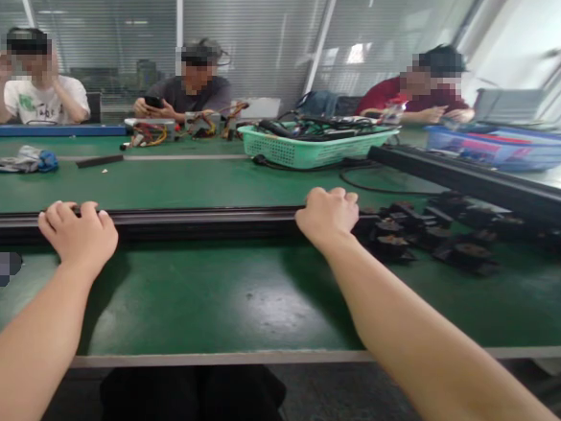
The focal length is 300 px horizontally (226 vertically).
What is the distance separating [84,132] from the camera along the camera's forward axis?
3.604ft

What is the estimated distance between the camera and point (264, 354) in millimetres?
267

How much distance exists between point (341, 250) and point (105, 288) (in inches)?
10.73

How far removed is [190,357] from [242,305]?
10.0 centimetres

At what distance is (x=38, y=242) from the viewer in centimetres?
34.3

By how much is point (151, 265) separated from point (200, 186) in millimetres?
393

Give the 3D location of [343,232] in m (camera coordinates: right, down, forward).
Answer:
(0.069, 0.036, 0.400)

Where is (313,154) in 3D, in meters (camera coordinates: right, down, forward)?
(0.071, -0.186, 0.855)

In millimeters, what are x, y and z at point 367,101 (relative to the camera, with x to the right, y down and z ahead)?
(456, -832, 2113)

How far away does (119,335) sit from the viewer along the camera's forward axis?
0.248 meters

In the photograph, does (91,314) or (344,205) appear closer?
(91,314)

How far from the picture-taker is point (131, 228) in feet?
1.292

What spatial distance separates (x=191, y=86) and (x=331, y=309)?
1.718m

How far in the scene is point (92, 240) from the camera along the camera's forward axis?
0.303m

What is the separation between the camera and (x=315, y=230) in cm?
40.3

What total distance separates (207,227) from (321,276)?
0.174m

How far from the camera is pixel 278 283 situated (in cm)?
38.0

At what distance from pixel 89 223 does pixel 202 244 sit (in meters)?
0.160

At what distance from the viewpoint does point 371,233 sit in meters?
0.534
